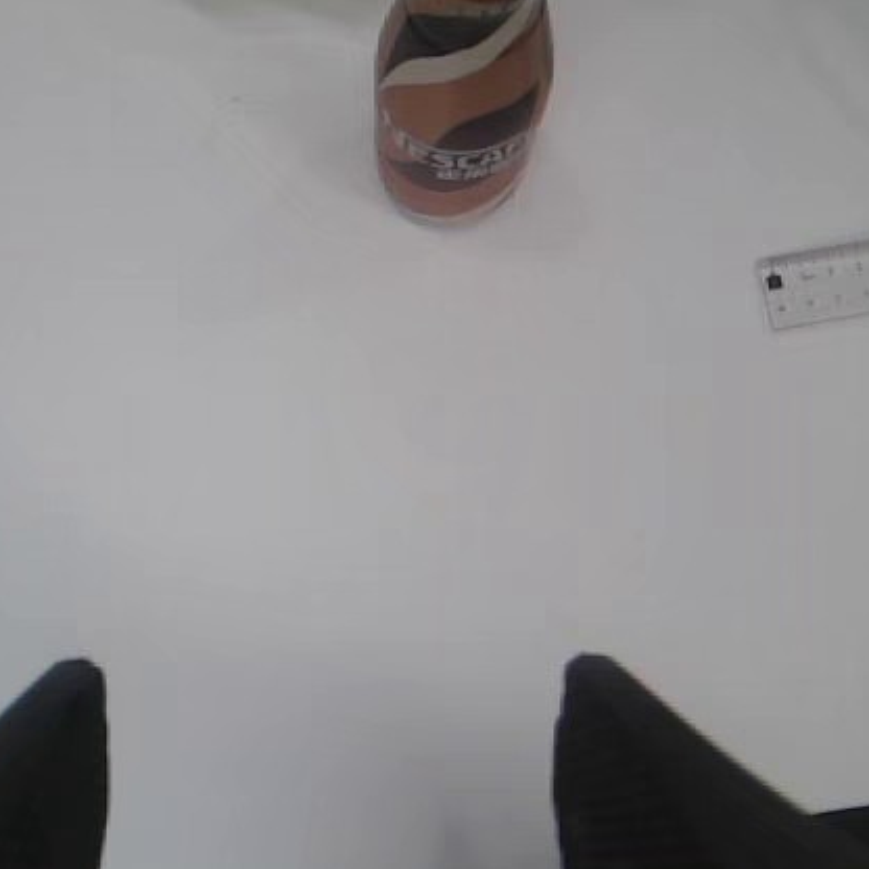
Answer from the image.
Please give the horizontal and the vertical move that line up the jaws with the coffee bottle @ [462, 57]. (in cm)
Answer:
Right by 3.9 cm, then up by 7.5 cm.
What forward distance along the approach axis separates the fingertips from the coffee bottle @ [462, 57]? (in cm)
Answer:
21.5 cm.
